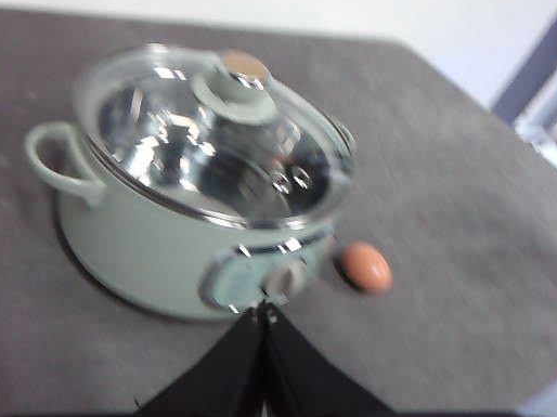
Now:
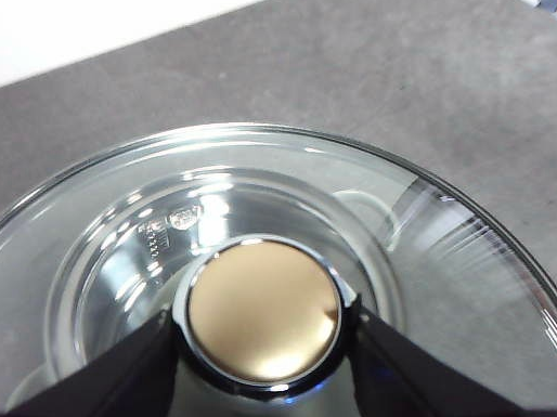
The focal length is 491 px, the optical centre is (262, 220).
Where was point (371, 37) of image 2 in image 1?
[347, 77]
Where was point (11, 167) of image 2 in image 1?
[33, 60]
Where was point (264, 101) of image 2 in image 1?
hidden
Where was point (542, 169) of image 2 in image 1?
[461, 192]
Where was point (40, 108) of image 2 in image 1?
[68, 33]
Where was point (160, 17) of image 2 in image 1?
[185, 6]
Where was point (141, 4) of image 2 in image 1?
out of view
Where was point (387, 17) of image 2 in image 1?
[361, 71]
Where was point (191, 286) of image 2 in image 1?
moved
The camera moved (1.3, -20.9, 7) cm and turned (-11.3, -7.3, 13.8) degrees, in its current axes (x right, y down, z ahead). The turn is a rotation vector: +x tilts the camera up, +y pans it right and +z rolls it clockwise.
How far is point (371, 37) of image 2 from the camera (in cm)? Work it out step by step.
Same point in image 1: (347, 77)
Lens distortion: small
With the camera's turn undone = (347, 77) rotated by (11.3, 7.3, -13.8) degrees = (369, -68)
Parallax in y = -68 - 37 = -105 px
Pixels from centre = -68 - 220 = -288 px
Depth = (focal length * move down - pixels from centre * move ahead) / parallax = (491 * (-20.9) - (-288) * 7) / (-105) = (-10261.9 - (-2016)) / (-105) = -8245.9 / (-105) = 78.5 cm
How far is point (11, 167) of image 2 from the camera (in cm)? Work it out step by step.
Same point in image 1: (33, 60)
Lens distortion: small
With the camera's turn undone = (33, 60) rotated by (11.3, 7.3, -13.8) degrees = (48, 13)
Parallax in y = 13 - 167 = -154 px
Pixels from centre = 13 - 220 = -207 px
Depth = (focal length * move down - pixels from centre * move ahead) / parallax = (491 * (-20.9) - (-207) * 7) / (-154) = (-10261.9 - (-1449)) / (-154) = -8812.9 / (-154) = 57.2 cm
